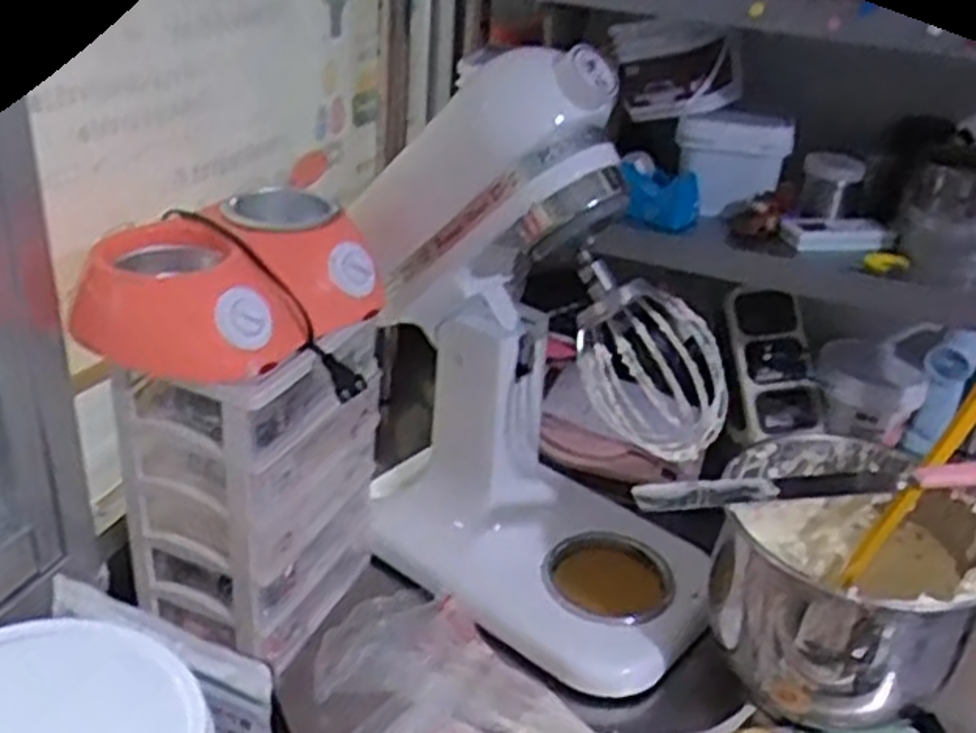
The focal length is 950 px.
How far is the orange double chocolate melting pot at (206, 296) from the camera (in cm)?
76.0
